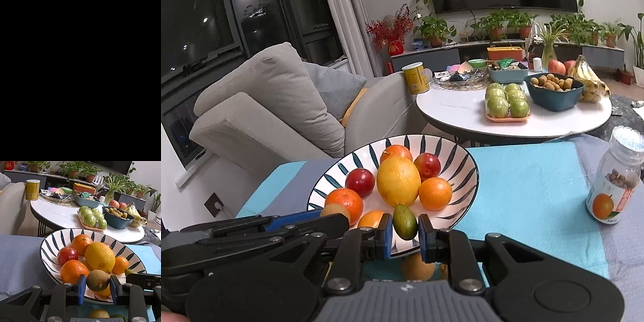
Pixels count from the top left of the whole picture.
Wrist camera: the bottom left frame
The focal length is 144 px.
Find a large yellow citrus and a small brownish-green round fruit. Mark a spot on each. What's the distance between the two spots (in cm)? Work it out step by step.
Large yellow citrus: at (100, 257), depth ≈ 22.3 cm
Small brownish-green round fruit: at (97, 280), depth ≈ 15.0 cm
Gap in the image plane ≈ 1.9 cm
Depth gap = 22.3 − 15.0 = 7.3 cm
Straight-line distance = √(gap in the image plane² + depth gap²) = √(1.9² + 7.3²) = 7.5 cm
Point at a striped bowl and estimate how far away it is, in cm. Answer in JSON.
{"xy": [50, 248], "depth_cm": 23.2}
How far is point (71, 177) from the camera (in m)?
2.15
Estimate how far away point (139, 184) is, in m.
2.87
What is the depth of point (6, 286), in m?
0.16
